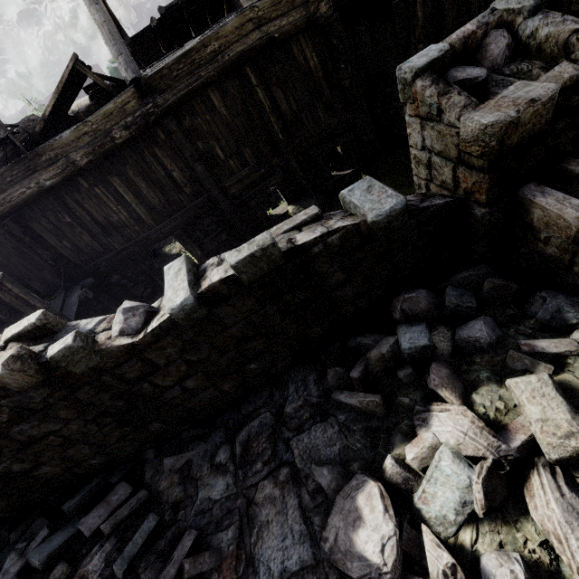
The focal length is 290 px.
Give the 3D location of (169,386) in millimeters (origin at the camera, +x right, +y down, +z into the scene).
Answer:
(-1652, 1340, 3990)

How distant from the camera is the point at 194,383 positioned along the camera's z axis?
4113mm

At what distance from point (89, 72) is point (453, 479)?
10429 millimetres

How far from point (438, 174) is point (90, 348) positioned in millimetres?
4657

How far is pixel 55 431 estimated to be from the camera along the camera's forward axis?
3789 mm

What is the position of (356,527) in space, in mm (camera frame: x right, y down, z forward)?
(649, 2297, 2789)

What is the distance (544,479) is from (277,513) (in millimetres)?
2782

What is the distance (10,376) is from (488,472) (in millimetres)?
4666

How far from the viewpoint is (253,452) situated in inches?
162

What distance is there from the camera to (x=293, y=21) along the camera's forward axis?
685 centimetres

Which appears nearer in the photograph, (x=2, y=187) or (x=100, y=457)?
(x=100, y=457)

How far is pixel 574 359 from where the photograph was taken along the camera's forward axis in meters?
2.82

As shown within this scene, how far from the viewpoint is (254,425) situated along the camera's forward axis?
4375 mm

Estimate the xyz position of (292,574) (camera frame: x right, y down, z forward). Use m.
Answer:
(0.03, 3.07, 3.12)

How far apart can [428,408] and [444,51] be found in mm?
3805

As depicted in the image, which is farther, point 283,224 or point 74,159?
point 74,159

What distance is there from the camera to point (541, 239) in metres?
3.27

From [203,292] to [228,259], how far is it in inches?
18.7

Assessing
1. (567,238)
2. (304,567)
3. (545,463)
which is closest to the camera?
(545,463)

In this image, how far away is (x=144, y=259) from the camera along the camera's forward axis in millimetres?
9008

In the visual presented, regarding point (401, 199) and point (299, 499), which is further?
point (299, 499)

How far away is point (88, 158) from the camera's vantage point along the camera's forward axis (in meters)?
7.12

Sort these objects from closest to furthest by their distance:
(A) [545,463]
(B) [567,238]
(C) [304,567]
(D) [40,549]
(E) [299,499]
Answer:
(A) [545,463]
(B) [567,238]
(C) [304,567]
(E) [299,499]
(D) [40,549]
